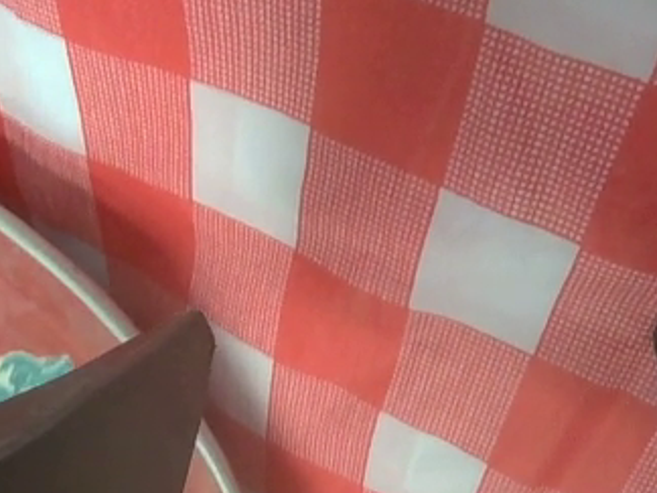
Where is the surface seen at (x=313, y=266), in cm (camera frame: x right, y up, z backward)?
(-0.3, -0.5, -17.9)

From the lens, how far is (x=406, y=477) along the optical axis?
0.197 meters

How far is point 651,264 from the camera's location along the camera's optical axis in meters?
0.135

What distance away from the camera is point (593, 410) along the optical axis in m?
0.157

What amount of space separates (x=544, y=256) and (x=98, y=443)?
0.083m

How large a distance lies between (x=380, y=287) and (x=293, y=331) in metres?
0.032

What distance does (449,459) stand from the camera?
0.186 metres

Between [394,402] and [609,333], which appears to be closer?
[609,333]

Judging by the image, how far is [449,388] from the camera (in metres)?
0.175

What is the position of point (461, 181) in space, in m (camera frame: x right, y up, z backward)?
(0.025, 0.012, -0.147)

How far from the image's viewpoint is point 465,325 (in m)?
0.164

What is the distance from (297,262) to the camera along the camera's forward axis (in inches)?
7.12

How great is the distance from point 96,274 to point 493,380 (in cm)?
11.3

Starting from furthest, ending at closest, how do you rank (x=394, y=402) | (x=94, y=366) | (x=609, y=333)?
(x=394, y=402) → (x=609, y=333) → (x=94, y=366)

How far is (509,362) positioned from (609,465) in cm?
3.1

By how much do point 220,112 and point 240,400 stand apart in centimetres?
8.3

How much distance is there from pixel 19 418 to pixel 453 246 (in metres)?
0.085

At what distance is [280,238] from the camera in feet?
0.591

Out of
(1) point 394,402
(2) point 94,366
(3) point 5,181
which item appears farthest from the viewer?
(3) point 5,181

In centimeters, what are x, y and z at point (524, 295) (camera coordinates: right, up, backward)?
(3.9, -1.0, -15.2)

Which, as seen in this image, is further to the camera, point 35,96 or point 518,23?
point 35,96

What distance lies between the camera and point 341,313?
0.594 feet

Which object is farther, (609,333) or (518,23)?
(609,333)
